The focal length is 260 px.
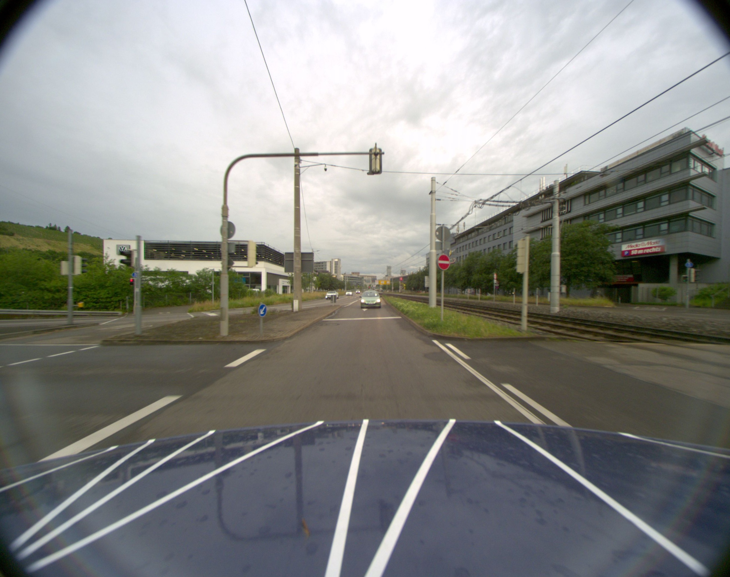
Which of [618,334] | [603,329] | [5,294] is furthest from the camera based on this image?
[5,294]

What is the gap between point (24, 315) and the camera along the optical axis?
18.6m

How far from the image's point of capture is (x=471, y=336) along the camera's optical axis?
297 inches

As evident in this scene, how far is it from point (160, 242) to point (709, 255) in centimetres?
9468

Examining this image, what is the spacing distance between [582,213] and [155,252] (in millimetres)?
88922

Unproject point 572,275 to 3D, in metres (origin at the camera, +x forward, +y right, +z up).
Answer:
(31.44, 25.33, 1.90)

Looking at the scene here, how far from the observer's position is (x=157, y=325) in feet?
43.8

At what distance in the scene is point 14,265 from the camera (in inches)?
748

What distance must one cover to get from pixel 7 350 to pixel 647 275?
59818mm

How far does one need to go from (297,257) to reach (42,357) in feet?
42.6

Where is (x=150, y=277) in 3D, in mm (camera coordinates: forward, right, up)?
(26176, -22068, 1410)

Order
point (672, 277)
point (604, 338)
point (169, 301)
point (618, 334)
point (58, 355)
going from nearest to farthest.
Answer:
point (58, 355) < point (604, 338) < point (618, 334) < point (169, 301) < point (672, 277)

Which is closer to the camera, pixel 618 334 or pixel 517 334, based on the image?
pixel 517 334

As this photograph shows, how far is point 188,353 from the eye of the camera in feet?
23.5

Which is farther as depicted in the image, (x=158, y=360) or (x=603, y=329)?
(x=603, y=329)

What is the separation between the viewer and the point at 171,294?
27.3 metres

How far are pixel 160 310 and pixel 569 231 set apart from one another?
46502mm

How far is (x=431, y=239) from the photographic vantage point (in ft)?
55.0

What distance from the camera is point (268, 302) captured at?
3051 centimetres

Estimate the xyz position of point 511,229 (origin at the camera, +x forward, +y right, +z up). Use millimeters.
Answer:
(64765, 36715, 15578)

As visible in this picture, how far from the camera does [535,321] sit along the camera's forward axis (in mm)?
14329

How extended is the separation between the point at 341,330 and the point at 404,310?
5.68 m

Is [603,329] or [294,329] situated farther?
[603,329]
